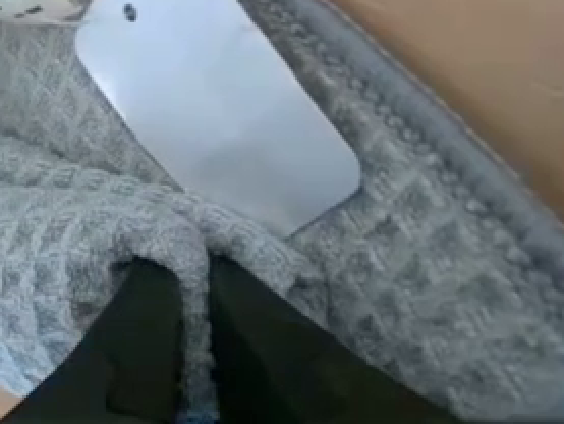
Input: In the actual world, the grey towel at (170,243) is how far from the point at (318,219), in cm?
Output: ~2.3 cm
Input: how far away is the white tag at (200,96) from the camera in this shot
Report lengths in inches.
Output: Approximately 4.2 in.
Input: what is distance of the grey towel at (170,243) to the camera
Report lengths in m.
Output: That's 0.098 m.
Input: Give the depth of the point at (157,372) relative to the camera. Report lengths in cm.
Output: 6.5 cm from the camera.
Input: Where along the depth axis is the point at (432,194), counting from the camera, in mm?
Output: Depth: 93 mm.
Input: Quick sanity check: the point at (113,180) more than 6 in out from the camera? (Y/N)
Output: N.
